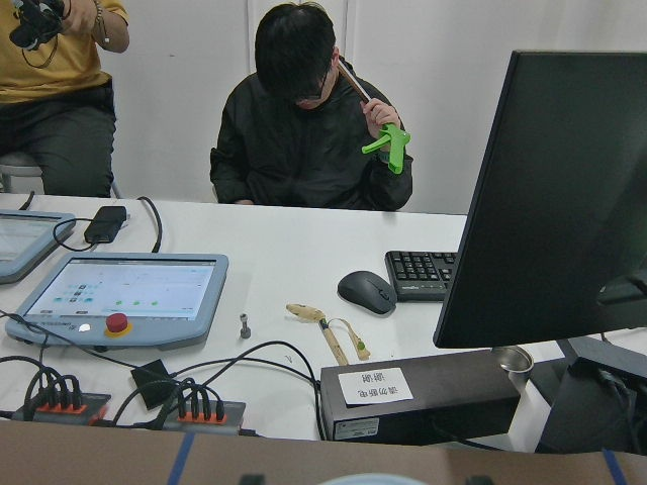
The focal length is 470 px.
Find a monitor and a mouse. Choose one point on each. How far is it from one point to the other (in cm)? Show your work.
Monitor: pixel (553, 247), depth ≈ 45.1 cm
Mouse: pixel (362, 288), depth ≈ 78.6 cm
Gap in the image plane ≈ 17.4 cm
Depth gap = 78.6 − 45.1 = 33.5 cm
Total distance = √(gap in the image plane² + depth gap²) = √(17.4² + 33.5²) = 37.7 cm
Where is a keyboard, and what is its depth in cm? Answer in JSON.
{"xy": [419, 275], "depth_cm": 84.1}
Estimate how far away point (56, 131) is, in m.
1.26
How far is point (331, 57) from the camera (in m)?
1.16
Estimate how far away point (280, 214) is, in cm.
105.9
